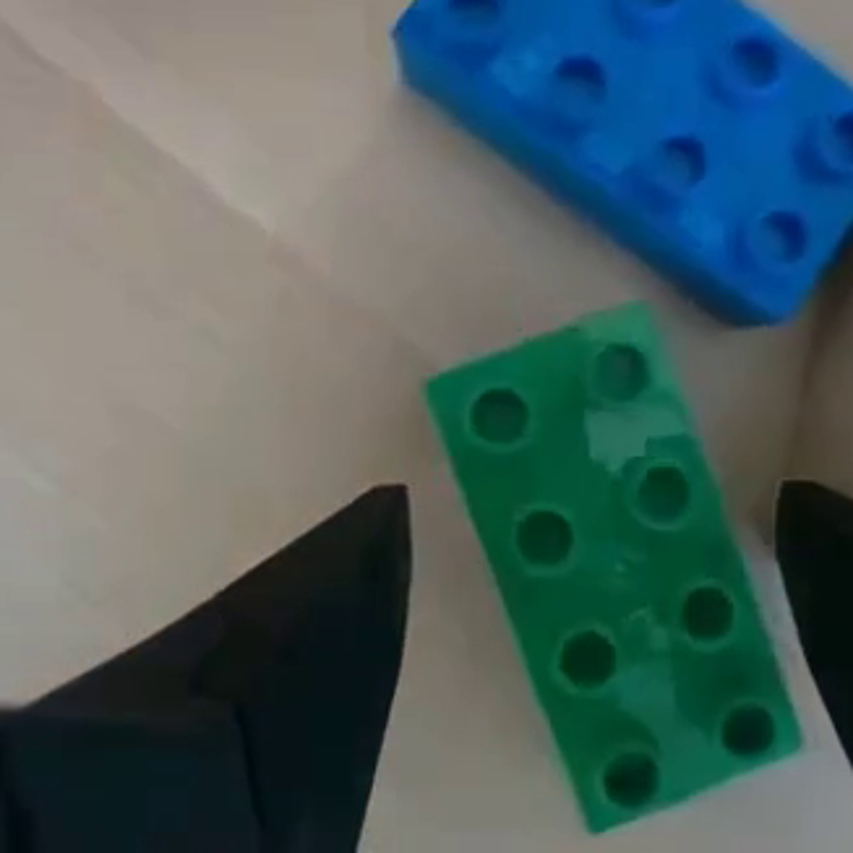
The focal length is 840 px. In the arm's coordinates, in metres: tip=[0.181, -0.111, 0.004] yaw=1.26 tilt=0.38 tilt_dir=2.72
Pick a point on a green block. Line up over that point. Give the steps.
Green block: at (616, 598)
Going straight down, the gripper lands at: (602, 520)
Offset right in the image ≈ 0.001 m
Offset up in the image ≈ -0.008 m
Image right, in the arm's axes = (cos(yaw), sin(yaw)) = (cos(1.26), sin(1.26)) = (0.306, 0.952)
Image up, in the arm's axes = (-sin(yaw), cos(yaw)) = (-0.952, 0.306)
Move = offset right * image right + offset up * image up = 0.001 * (0.306, 0.952) + (-0.008) * (-0.952, 0.306) = (0.008, -0.001) m
Target = tip + move = (0.181, -0.111) + (0.008, -0.001) = (0.189, -0.112) m
Length of the move = sqrt(0.008^2 + (-0.001)^2) = 0.008 m
Lined up before moving (within 0.02 m)? 0.008 < 0.02, so yes
